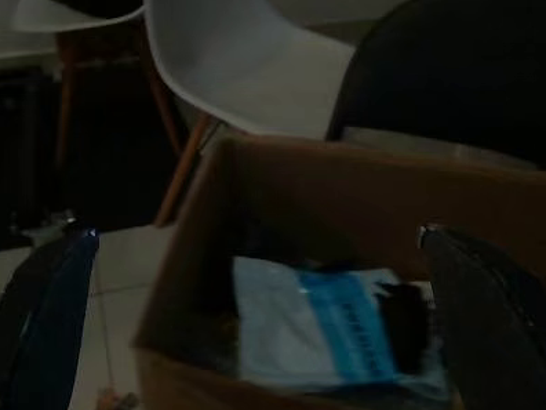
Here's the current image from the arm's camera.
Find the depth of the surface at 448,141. 24.6 in
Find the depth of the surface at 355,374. 17.9 in
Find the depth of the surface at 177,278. 18.7 in
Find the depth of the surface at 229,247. 24.0 in
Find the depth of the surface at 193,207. 20.2 in
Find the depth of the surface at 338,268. 23.5 in
